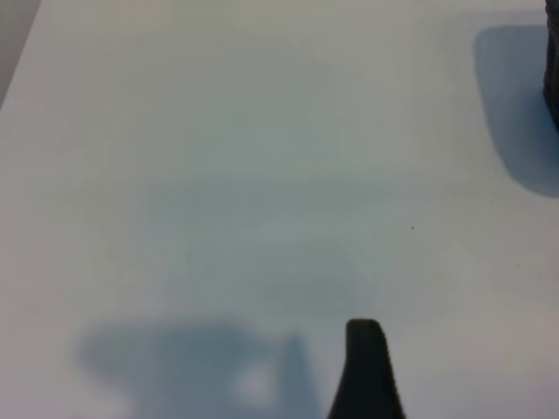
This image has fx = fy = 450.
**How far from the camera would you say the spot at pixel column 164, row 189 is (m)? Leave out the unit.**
0.243

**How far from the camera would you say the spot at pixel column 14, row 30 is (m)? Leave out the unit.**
0.312

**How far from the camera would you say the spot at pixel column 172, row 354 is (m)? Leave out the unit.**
0.199

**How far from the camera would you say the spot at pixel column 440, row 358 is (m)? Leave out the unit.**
0.196

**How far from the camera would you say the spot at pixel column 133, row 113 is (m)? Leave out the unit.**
0.270

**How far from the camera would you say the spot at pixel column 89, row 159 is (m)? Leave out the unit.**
0.253

